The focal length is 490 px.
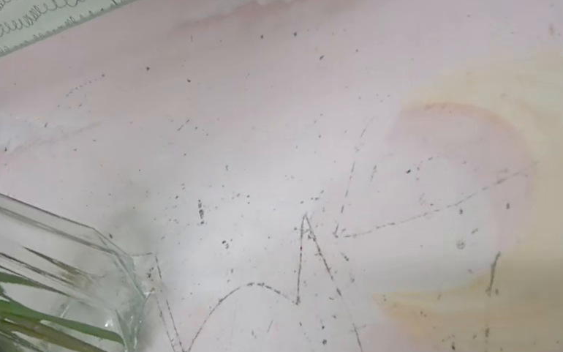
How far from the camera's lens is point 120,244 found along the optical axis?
1.122ft

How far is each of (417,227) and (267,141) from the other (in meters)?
0.12

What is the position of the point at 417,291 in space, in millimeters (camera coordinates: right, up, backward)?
(63, -50, -224)

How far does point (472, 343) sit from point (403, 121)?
12.4 centimetres

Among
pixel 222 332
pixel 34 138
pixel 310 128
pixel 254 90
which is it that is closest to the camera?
pixel 222 332

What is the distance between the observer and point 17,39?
26.78 inches

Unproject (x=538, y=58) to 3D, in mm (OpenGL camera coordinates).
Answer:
(130, 54, -261)

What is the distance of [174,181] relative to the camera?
34.9 centimetres

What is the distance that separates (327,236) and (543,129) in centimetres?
11.4

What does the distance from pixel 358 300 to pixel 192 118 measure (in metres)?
0.20

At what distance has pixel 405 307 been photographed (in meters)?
0.22

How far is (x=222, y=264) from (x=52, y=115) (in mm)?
304

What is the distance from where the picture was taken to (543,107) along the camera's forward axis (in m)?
0.24

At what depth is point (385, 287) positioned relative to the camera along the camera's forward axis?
0.761 feet

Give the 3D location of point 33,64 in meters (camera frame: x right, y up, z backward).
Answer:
(-0.288, 0.117, -0.583)

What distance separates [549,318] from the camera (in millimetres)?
192

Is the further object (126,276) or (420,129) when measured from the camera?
(126,276)

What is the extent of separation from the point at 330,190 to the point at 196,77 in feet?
0.58

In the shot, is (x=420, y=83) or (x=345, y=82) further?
(x=345, y=82)

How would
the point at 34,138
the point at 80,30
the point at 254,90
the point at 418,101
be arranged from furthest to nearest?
1. the point at 80,30
2. the point at 34,138
3. the point at 254,90
4. the point at 418,101

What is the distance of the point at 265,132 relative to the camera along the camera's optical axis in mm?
332

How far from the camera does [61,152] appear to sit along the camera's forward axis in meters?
0.45

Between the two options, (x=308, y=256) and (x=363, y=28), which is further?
(x=363, y=28)
